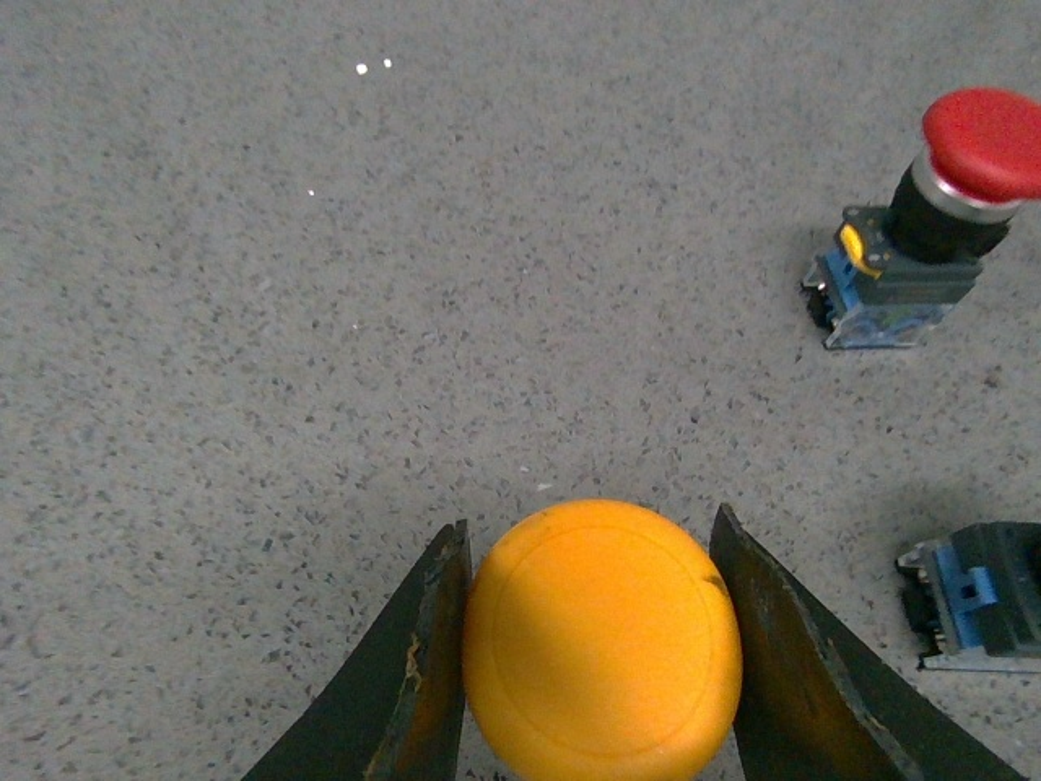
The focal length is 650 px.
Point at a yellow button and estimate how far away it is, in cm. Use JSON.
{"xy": [602, 646], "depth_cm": 8.1}
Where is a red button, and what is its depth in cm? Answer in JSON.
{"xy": [981, 129], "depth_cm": 16.3}
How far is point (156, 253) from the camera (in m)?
0.220
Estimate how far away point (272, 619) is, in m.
0.161
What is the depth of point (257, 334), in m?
0.205
